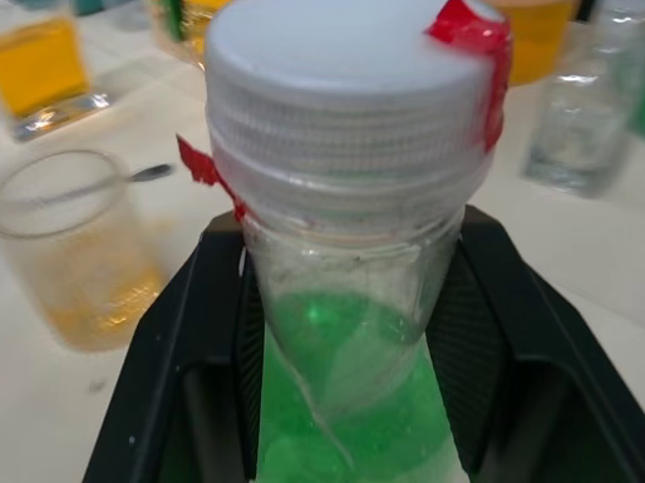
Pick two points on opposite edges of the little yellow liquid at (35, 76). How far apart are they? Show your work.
Actual size ≈ 6.9 cm
Edges: (19, 28), (45, 105)
Apparent size = √((45 − 19)² + (105 − 28)²) = 81 px
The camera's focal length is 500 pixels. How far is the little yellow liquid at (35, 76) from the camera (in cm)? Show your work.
Depth = focal length × actual size ÷ apparent size = 500 × 6.9 ÷ 81 = 42.6 cm
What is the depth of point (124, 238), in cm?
25.0
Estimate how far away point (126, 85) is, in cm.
51.7
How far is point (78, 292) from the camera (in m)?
0.246
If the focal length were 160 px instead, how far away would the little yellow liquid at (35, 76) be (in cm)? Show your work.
Depth = focal length × actual size ÷ apparent size = 160 × 6.9 ÷ 81 = 13.6 cm
